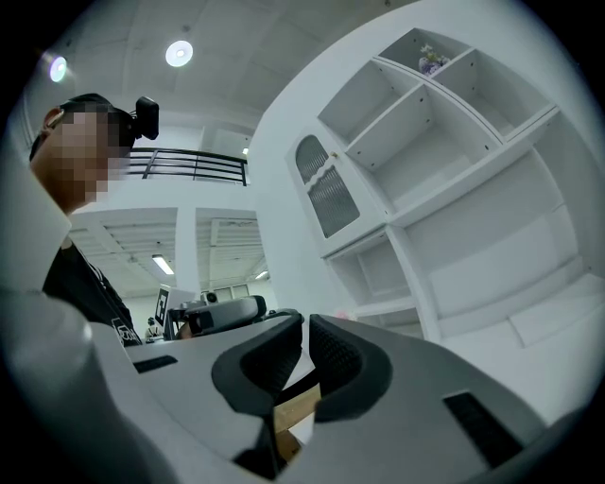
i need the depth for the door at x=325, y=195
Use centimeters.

around 57.9 centimeters

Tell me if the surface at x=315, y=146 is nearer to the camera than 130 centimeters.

yep

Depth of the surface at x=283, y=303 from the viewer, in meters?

around 1.462 meters

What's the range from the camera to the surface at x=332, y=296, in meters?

around 0.914 meters

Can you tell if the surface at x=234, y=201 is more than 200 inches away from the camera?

nope

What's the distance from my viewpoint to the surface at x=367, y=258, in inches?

around 27.3 inches

